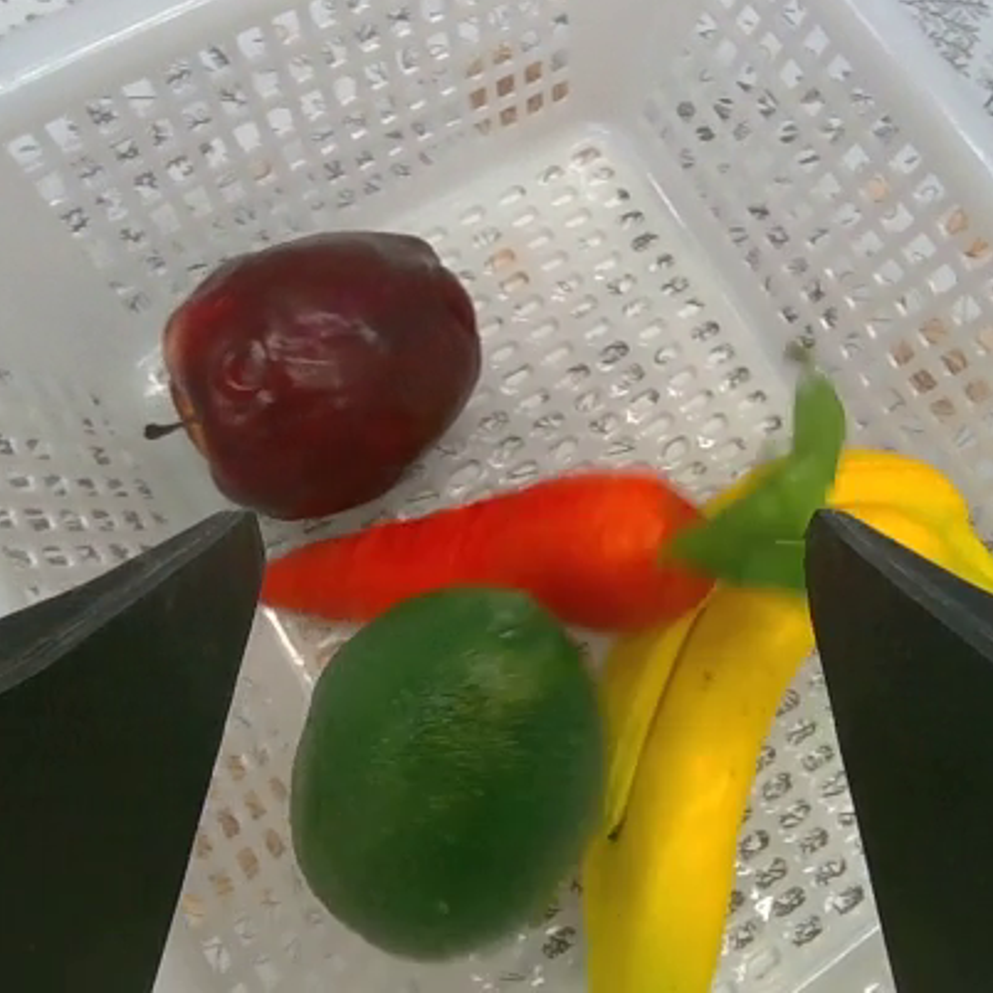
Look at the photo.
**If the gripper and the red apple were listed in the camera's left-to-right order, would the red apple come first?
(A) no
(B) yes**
(B)

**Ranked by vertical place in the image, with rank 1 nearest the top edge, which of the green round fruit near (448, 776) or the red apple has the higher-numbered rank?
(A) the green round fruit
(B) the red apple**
(A)

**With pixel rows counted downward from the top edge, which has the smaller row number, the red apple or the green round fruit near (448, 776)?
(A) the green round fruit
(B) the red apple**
(B)

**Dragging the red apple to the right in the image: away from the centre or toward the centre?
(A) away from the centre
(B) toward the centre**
(B)

